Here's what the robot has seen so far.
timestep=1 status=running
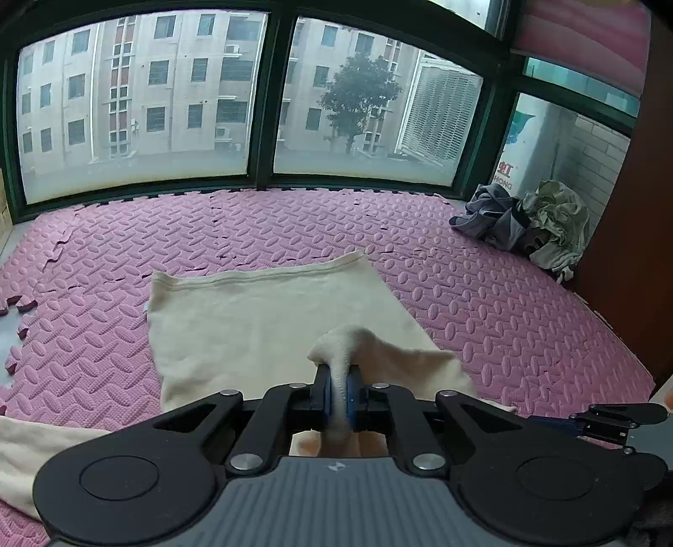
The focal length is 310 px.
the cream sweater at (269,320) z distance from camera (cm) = 32.0
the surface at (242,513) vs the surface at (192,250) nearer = surface at (242,513)
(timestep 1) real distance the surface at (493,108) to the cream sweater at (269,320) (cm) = 86.0
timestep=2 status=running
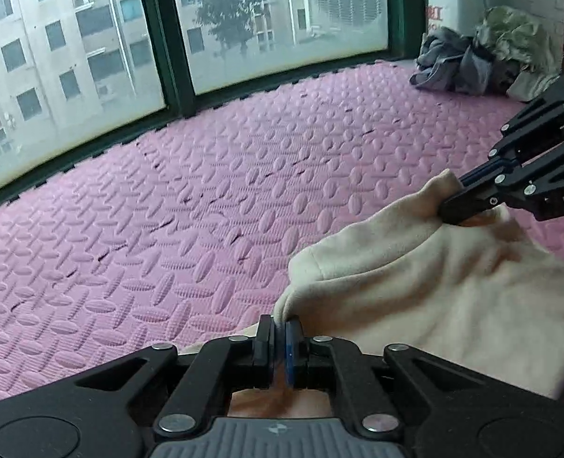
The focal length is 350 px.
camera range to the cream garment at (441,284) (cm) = 18.1
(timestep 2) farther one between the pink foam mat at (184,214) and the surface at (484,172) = pink foam mat at (184,214)
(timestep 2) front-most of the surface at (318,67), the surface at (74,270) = surface at (74,270)
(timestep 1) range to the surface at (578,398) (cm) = 29.4
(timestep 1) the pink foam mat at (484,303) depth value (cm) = 42.8
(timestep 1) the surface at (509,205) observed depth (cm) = 60.2
